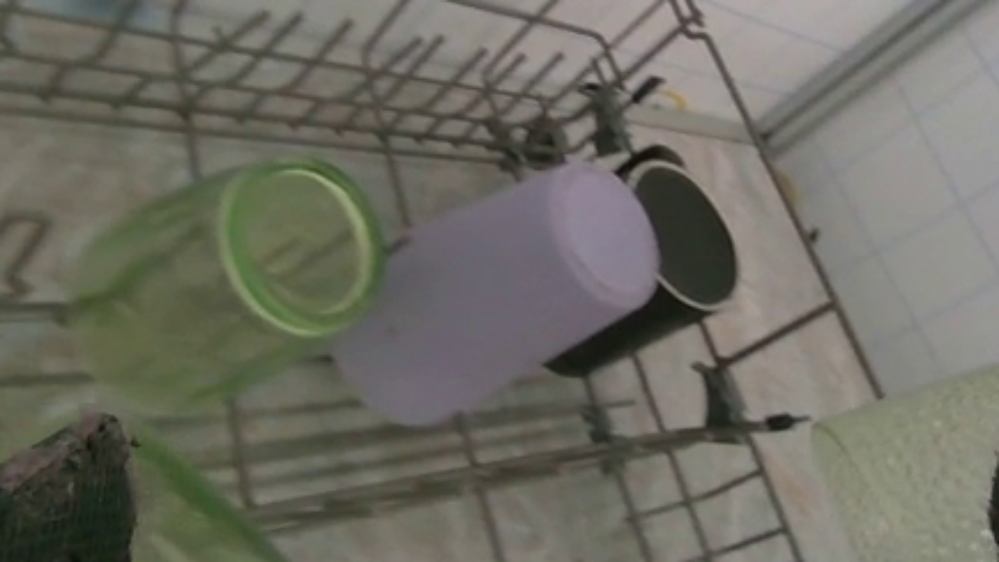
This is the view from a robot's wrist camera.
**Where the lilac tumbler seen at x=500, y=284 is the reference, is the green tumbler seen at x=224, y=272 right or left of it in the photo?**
Left.

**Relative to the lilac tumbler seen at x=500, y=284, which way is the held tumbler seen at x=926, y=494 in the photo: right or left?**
Right.

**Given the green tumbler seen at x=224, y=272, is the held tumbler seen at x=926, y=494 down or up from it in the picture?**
Down.

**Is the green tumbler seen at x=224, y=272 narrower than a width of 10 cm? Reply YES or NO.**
YES.

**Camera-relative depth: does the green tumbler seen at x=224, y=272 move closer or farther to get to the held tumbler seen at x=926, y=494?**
Closer.

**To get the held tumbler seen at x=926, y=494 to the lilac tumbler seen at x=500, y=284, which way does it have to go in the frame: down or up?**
Up.

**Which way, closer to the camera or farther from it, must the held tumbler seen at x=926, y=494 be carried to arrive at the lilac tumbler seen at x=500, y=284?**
Farther.

